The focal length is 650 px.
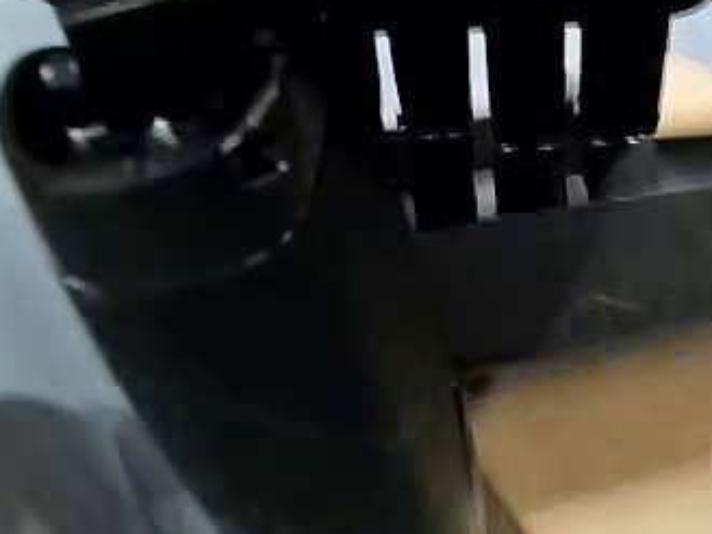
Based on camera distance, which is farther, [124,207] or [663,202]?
[663,202]

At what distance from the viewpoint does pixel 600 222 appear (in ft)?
0.265

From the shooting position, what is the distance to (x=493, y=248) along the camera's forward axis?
78 mm

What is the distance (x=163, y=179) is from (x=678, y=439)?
14.6 cm

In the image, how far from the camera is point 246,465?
72 mm

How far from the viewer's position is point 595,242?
8.1 centimetres

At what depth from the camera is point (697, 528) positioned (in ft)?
0.456

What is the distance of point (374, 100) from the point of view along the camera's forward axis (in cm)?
6.3

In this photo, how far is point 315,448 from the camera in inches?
2.80

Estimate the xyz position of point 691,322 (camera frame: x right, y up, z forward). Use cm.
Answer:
(4.5, -0.8, 8.4)

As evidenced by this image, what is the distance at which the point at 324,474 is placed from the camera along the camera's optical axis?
7.4 centimetres

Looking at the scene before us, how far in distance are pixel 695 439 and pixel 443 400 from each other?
0.356 feet

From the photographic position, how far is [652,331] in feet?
0.271

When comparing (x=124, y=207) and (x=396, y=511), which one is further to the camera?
(x=396, y=511)

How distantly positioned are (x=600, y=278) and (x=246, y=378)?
0.146 feet

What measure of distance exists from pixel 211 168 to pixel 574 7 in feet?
0.128

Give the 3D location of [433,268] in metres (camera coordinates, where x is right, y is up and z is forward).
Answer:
(0.009, 0.000, 0.076)

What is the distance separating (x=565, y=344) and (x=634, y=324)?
11 mm

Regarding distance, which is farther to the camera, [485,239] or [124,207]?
[485,239]

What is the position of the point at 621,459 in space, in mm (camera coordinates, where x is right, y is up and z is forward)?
(63, -45, 153)
